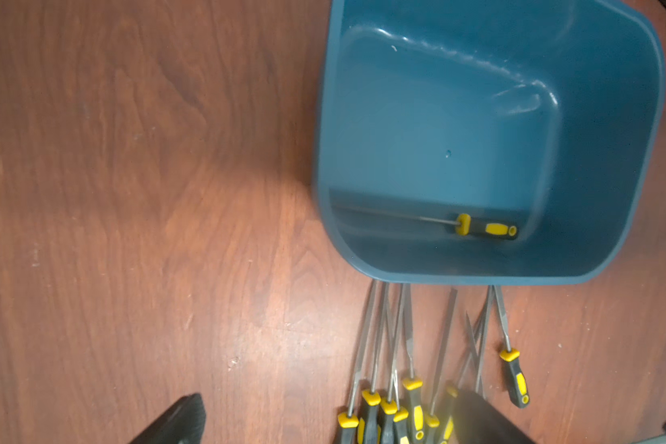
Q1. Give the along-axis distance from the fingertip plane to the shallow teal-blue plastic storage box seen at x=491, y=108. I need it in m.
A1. 0.188 meters

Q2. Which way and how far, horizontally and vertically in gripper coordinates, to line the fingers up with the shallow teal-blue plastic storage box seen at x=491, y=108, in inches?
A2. 5.2 inches to the right, 3.2 inches up

